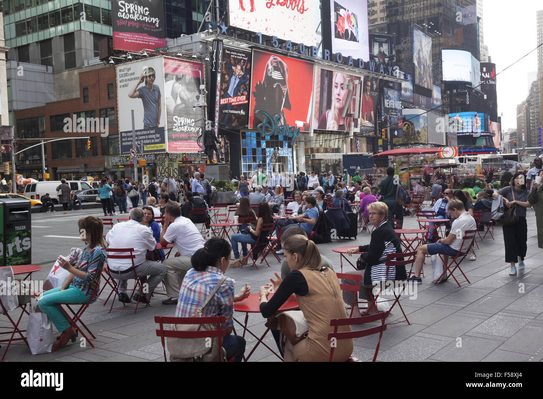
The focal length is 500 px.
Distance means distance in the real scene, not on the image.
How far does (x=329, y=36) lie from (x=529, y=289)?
2288 inches

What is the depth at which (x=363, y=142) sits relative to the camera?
71.9m

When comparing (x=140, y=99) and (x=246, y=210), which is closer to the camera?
(x=246, y=210)

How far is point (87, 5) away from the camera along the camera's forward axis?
5453cm

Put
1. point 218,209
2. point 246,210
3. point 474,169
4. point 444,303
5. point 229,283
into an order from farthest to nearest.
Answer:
point 474,169 > point 218,209 > point 246,210 > point 444,303 > point 229,283

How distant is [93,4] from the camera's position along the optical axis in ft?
180

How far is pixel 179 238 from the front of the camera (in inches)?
303

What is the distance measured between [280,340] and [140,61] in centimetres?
4446

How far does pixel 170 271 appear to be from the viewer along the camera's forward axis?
7.40 m

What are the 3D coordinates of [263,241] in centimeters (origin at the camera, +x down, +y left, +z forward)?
(87, 16, 1045)

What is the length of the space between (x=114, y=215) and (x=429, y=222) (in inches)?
657

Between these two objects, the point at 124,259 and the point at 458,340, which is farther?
the point at 124,259

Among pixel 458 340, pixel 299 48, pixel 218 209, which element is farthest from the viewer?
pixel 299 48

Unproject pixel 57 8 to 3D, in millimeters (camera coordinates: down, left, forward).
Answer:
(-21266, 23771, 55938)

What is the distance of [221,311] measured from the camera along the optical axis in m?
4.09

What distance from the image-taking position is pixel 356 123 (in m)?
66.4

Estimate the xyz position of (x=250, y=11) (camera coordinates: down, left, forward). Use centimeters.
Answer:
(-1791, 201, 4794)

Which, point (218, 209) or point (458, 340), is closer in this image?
point (458, 340)

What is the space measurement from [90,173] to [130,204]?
25.9m

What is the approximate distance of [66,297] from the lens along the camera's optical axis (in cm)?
556

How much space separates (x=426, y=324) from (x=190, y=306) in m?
3.25

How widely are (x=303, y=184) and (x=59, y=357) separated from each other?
24.6 meters

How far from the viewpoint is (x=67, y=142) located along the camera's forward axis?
179 feet
